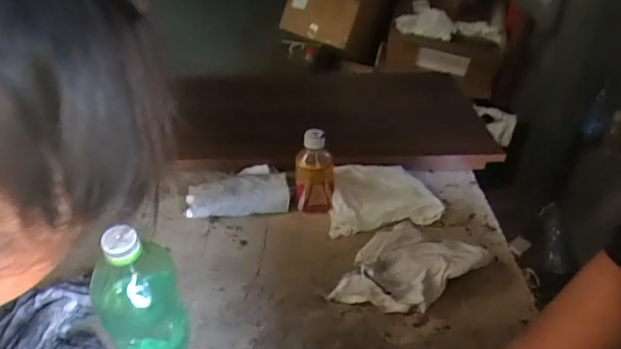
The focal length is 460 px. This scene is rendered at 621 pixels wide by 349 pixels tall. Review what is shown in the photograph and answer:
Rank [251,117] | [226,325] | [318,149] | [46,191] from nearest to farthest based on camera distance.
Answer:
[46,191] → [226,325] → [318,149] → [251,117]

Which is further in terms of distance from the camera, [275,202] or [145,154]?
[275,202]

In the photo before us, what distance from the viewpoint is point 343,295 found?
60.3cm

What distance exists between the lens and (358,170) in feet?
2.684

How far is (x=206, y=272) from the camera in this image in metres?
0.636

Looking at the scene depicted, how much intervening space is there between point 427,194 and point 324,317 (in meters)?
0.309

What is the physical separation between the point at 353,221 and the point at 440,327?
205 millimetres

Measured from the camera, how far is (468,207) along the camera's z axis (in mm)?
784

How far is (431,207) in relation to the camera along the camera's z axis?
758 millimetres

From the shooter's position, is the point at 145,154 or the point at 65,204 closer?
the point at 65,204

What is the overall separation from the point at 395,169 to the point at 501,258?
0.780 ft

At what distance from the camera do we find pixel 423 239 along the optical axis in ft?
2.138

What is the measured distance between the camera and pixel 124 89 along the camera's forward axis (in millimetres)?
223

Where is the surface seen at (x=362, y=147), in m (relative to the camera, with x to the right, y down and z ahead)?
(0.162, -0.083, 1.416)

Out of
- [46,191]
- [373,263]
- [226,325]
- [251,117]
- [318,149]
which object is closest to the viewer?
[46,191]

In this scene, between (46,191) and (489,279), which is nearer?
(46,191)

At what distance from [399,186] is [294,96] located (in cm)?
49.8

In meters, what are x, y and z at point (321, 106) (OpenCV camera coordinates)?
(0.031, -0.183, 1.233)

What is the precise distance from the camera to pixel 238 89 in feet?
3.569

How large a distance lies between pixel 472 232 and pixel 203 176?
0.469 meters

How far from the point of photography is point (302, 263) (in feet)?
2.163

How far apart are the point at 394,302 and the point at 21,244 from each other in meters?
0.478

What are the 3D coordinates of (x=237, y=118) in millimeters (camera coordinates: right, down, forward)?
(-173, -132, 1077)
